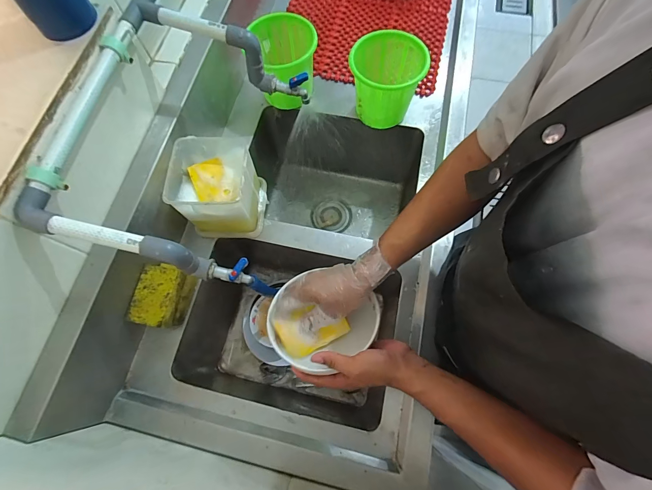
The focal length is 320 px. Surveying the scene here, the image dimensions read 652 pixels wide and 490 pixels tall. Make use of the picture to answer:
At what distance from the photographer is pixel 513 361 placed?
284mm

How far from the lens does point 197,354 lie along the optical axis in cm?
79.8

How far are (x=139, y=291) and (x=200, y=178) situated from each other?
0.779 ft

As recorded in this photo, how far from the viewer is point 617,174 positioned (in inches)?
7.57

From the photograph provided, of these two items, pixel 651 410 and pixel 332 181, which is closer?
pixel 651 410

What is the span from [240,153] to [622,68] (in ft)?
1.86

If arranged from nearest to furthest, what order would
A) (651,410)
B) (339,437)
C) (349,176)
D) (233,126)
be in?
(651,410) < (339,437) < (233,126) < (349,176)

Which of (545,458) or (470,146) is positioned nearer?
(545,458)

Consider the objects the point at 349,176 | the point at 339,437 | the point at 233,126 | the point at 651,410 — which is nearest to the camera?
the point at 651,410

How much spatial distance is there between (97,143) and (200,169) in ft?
0.54

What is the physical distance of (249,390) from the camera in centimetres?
78.7

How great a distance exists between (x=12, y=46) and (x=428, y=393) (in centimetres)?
73.6

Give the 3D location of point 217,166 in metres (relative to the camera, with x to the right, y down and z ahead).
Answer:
(-0.215, -0.155, 0.635)

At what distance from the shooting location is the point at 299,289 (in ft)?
1.53

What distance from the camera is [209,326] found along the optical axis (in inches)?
33.09

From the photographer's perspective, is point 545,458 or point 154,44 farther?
point 154,44

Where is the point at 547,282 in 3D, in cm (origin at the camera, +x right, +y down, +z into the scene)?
(16.9, 2.9, 24.6)

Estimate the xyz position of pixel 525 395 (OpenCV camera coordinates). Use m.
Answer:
(0.172, 0.130, 0.278)

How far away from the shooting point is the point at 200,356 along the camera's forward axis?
803 mm

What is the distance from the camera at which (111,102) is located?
54.1cm

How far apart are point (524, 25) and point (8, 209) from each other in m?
2.90

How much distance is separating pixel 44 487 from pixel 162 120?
56.3 cm

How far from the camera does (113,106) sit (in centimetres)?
54.4
